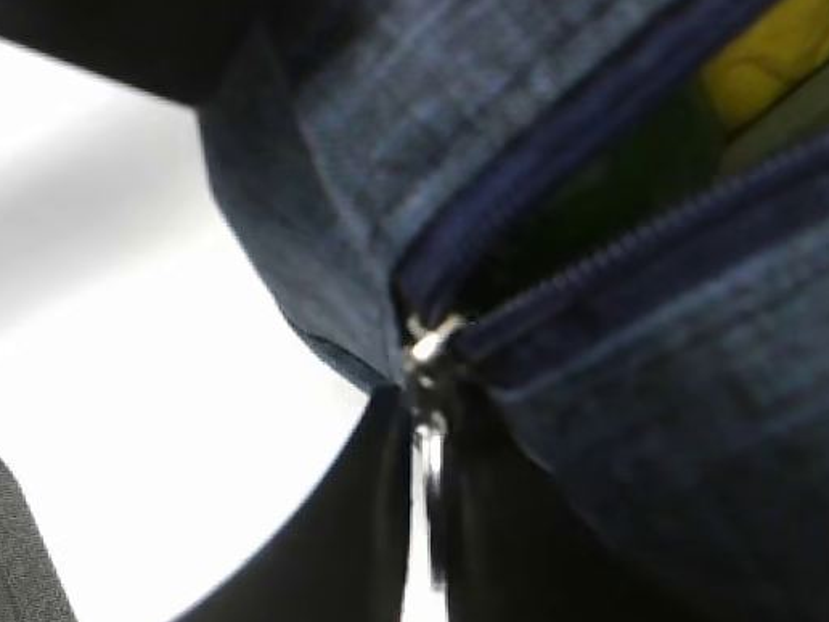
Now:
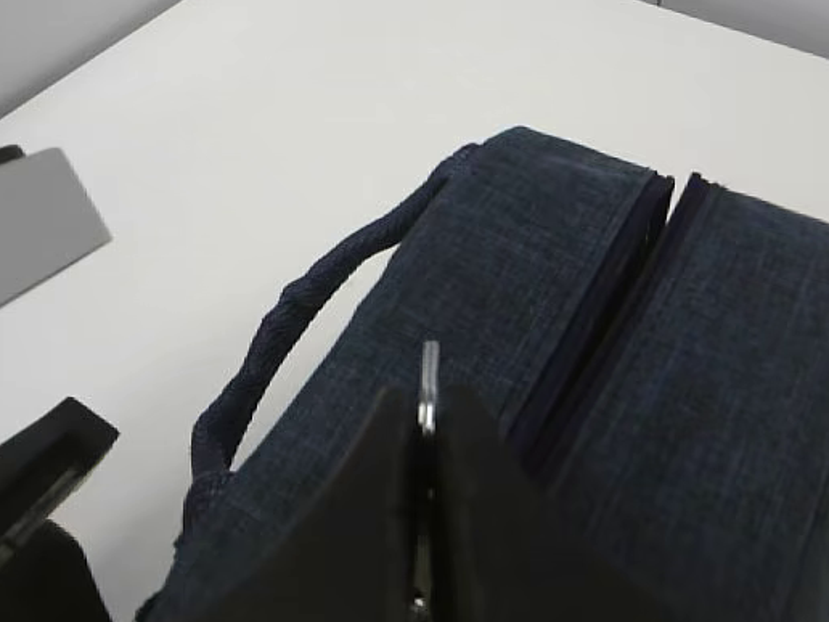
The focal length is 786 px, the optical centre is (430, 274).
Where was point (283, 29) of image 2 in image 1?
out of view
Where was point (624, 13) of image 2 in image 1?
out of view
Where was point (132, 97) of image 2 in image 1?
out of view
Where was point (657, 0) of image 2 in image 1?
out of view
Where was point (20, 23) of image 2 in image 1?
out of view
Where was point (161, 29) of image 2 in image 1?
out of view
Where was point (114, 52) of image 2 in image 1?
out of view
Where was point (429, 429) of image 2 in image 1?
on the gripper
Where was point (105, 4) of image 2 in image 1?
out of view
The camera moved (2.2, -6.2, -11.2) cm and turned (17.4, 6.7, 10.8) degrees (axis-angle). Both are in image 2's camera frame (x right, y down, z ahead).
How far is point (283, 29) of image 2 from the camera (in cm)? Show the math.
Match in image 1: out of view, so can't triangulate
Depth ≈ 63.4 cm
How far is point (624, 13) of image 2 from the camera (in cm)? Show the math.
Match in image 1: out of view, so can't triangulate
Depth ≈ 56.8 cm
